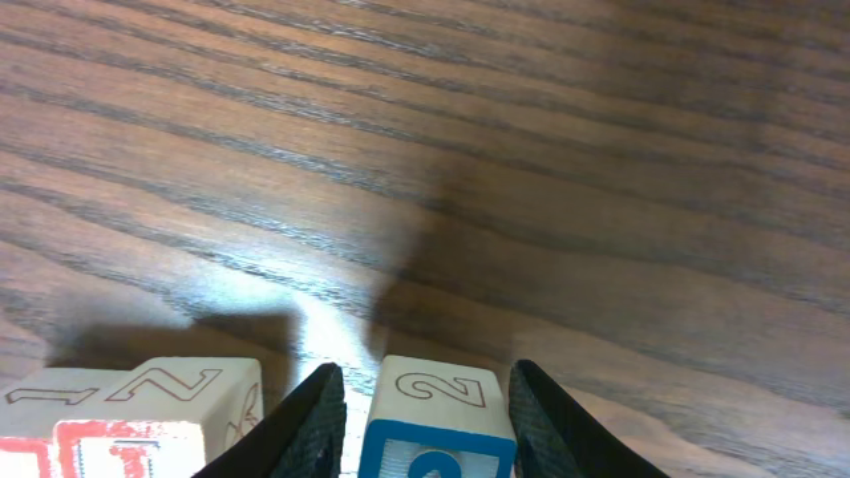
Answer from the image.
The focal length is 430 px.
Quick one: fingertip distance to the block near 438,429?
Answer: about 20 mm
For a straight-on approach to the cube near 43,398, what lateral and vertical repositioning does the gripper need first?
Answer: 87 mm left, then 4 mm down
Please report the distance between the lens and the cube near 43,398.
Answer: about 98 mm
